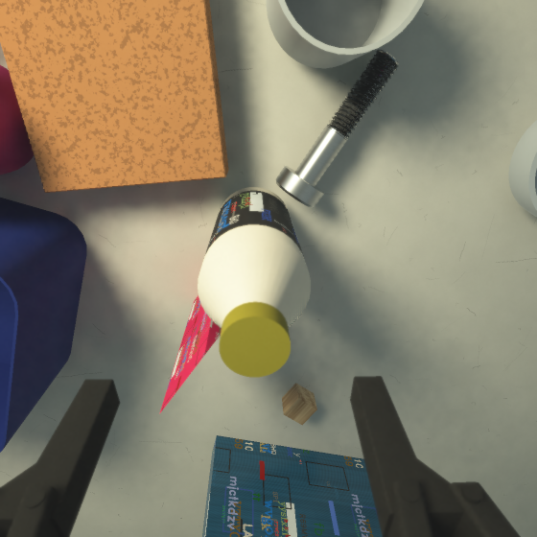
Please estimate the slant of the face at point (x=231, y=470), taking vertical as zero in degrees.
0
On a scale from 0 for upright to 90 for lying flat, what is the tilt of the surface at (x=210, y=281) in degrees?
26
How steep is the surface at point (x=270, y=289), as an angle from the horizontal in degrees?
64
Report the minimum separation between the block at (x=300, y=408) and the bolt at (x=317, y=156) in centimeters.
18.9
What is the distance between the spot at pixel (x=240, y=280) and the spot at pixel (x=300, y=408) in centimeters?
24.6
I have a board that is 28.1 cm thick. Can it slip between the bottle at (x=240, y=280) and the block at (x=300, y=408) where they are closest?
nope
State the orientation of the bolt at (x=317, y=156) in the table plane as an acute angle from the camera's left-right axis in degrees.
56
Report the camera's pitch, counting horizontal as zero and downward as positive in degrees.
67
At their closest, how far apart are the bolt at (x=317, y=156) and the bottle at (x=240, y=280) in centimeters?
1.0
